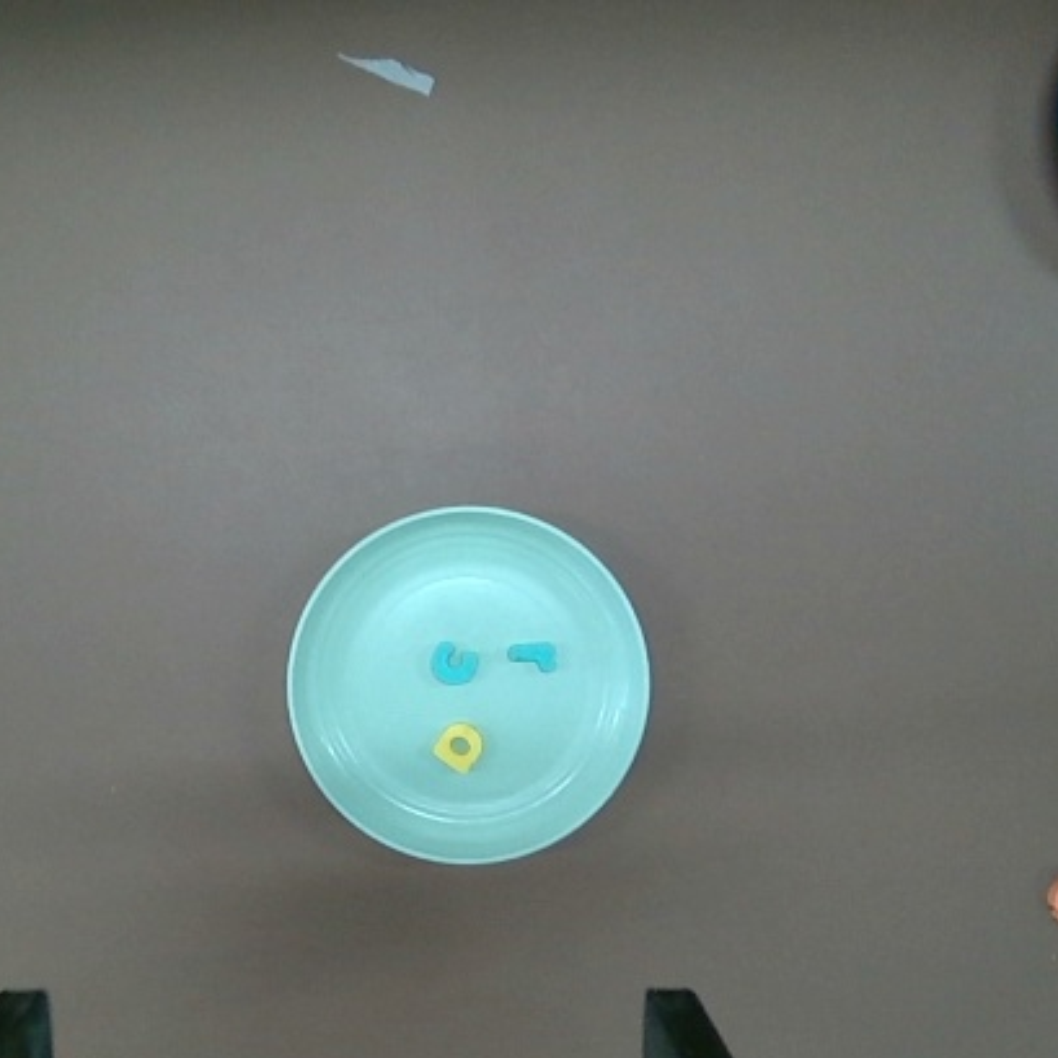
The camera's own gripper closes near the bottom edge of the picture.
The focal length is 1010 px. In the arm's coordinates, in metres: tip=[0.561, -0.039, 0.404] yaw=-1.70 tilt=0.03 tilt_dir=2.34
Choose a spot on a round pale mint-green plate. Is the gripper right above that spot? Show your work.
Round pale mint-green plate: pixel (477, 580)
Where the gripper would land: (410, 662)
Gap right in the picture ~ 0.038 m
Gap up in the picture ~ 0.045 m
Picture right, in the arm's axes = (cos(yaw), sin(yaw)) = (cos(-1.70), sin(-1.70)) = (-0.129, -0.992)
Picture up, in the arm's axes = (-sin(yaw), cos(yaw)) = (0.992, -0.129)
Move = gap right * picture right + gap up * picture up = 0.038 * (-0.129, -0.992) + 0.045 * (0.992, -0.129) = (0.040, -0.044) m
Goal = tip + move = (0.561, -0.039) + (0.040, -0.044) = (0.601, -0.083) m
Distance to move = sqrt(0.040**2 + (-0.044)**2) = 0.059 m
Lined up (within 0.02 m)? 0.059 >= 0.02, so no
